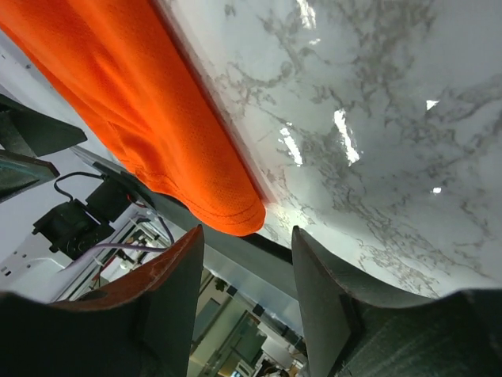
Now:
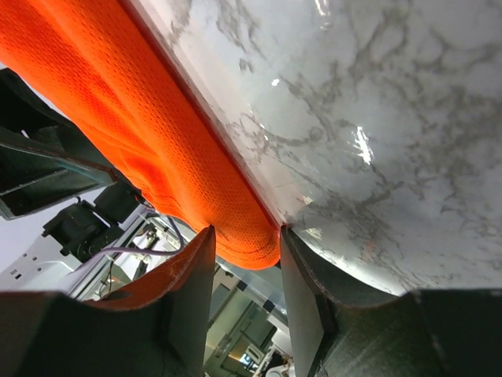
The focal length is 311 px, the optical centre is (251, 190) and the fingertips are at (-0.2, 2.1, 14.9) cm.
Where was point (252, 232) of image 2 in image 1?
[238, 191]
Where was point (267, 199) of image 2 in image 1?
[251, 159]
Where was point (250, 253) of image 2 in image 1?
[235, 215]
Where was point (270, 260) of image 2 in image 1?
[254, 224]
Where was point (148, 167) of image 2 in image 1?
[143, 145]
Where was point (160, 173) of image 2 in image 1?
[154, 150]
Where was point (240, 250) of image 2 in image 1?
[225, 214]
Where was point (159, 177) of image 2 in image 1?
[153, 154]
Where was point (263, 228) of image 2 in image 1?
[247, 190]
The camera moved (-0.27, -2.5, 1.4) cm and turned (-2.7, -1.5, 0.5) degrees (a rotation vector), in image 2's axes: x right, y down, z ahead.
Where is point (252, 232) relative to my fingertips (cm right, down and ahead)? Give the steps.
Match in image 1: (238, 191)
Lens distortion: small
Without the rotation = (238, 191) rotated by (2.7, 1.5, -0.5) degrees = (246, 176)
Shift in y = 176 - 232 = -56 px
Pixels from centre = 176 - 190 = -14 px
Depth = (focal length · move down - pixels from centre · move ahead) / shift = (311 · (-2.5) - (-14) · 1.4) / (-56) = (-777.5 - (-19.6)) / (-56) = -757.9 / (-56) = 13.5 cm
Right of the camera = (x - centre x) · depth / focal length = (252 - 251) · 13.5 / 311 = 0.0 cm
Down from the camera = (y - centre y) · depth / focal length = (232 - 190) · 13.5 / 311 = 1.8 cm
Offset = (right, down, depth) - fingertips = (0.0, 1.8, 13.5) - (-0.2, 2.1, 14.9) = (0.2, -0.3, -1.4) cm
Between the fingers? maybe
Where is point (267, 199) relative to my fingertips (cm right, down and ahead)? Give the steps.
Match in image 1: (251, 159)
Lens distortion: small
Without the rotation = (251, 159) rotated by (2.7, 1.5, -0.5) degrees = (259, 144)
Shift in y = 144 - 199 = -55 px
Pixels from centre = 144 - 190 = -46 px
Depth = (focal length · move down - pixels from centre · move ahead) / shift = (311 · (-2.5) - (-46) · 1.4) / (-55) = (-777.5 - (-64.4)) / (-55) = -713.1 / (-55) = 13.0 cm
Right of the camera = (x - centre x) · depth / focal length = (267 - 251) · 13.0 / 311 = 0.7 cm
Down from the camera = (y - centre y) · depth / focal length = (199 - 190) · 13.0 / 311 = 0.4 cm
Offset = (right, down, depth) - fingertips = (0.7, 0.4, 13.0) - (-0.2, 2.1, 14.9) = (0.9, -1.7, -1.9) cm
Between the fingers? no
